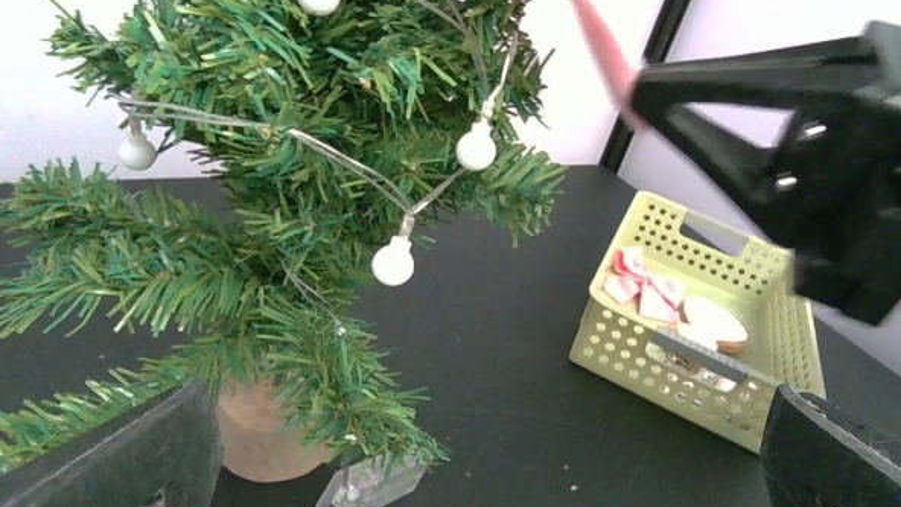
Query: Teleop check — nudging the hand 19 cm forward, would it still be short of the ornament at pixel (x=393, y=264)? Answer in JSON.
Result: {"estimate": false}
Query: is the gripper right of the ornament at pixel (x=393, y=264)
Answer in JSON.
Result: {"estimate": true}
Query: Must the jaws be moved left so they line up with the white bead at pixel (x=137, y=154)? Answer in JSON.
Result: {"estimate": true}
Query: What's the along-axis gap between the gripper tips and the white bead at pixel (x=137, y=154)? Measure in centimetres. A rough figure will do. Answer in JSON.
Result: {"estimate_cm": 18}
